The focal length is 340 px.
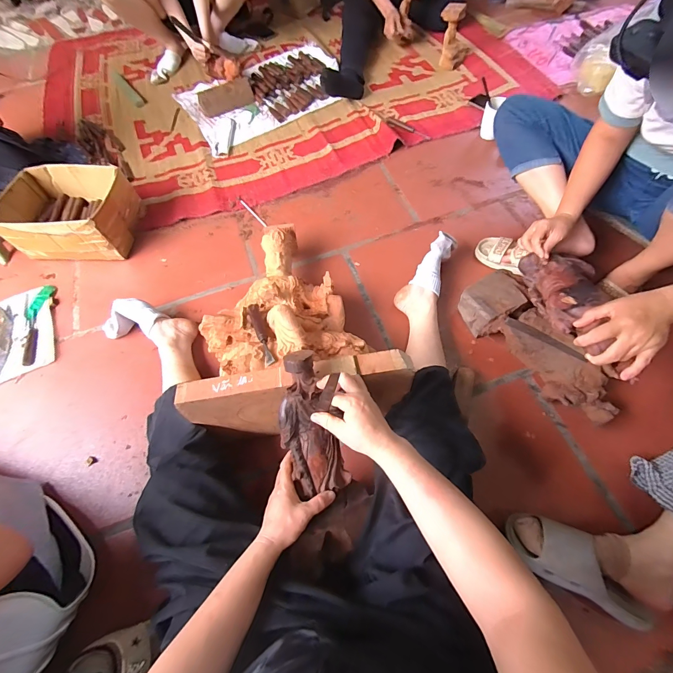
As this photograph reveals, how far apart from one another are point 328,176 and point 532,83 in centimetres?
92.2

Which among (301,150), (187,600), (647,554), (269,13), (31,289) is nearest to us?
(187,600)

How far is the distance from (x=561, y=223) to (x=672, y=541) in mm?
602

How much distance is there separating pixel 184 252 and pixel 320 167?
541 millimetres

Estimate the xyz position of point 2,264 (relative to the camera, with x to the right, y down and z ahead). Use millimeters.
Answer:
(-1062, -230, 1077)

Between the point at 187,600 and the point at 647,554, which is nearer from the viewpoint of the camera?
the point at 187,600

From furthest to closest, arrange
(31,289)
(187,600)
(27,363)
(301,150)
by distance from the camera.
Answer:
(301,150)
(31,289)
(27,363)
(187,600)

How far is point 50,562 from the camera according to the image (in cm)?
60.1

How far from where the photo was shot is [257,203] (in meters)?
1.113

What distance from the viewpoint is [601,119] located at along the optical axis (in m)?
0.735

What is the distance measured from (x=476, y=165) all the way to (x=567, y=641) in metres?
1.217

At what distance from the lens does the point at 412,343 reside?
0.798 meters

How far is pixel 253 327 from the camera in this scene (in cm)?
73.4

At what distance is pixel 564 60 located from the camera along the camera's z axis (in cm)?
133.7

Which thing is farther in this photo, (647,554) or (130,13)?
(130,13)

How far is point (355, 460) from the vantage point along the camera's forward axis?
0.674 meters

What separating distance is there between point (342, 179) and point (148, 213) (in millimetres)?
641

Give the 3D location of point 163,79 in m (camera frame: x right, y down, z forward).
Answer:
(-0.774, -1.151, 1.517)

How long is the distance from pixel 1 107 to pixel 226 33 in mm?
1056

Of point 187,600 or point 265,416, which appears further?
point 265,416

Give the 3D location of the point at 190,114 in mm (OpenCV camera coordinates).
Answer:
(-590, -896, 1367)

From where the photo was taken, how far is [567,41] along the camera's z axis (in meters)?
1.425

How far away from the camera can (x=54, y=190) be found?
3.511 feet
